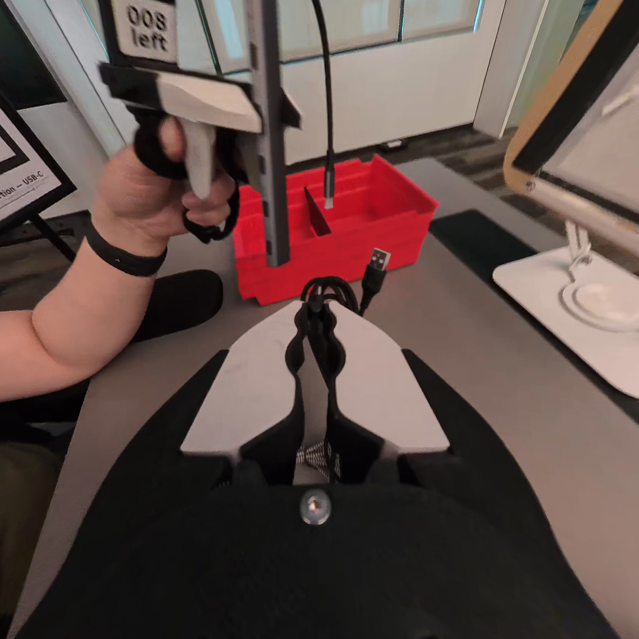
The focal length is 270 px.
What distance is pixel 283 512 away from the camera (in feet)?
0.16

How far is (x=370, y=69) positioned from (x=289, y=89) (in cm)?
73.7

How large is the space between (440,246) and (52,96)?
1375 millimetres

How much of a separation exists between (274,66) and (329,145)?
0.23 metres

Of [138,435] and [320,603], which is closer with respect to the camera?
[320,603]

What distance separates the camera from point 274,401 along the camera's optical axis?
7.6 cm

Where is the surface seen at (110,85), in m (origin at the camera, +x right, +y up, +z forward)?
(-0.116, 0.130, 0.149)

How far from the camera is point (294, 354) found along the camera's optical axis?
0.10 metres

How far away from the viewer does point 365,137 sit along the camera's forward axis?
2681 mm

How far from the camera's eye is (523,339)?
33.4 cm

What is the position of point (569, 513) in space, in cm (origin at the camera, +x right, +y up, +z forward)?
(20.9, -16.2, 22.4)

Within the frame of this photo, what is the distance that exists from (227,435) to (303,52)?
305.2 cm

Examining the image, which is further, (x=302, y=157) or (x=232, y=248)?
(x=302, y=157)

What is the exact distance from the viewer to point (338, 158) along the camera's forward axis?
8.872ft

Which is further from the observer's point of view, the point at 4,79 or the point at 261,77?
the point at 4,79

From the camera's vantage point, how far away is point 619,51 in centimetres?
24.1

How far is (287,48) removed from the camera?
213.7 centimetres
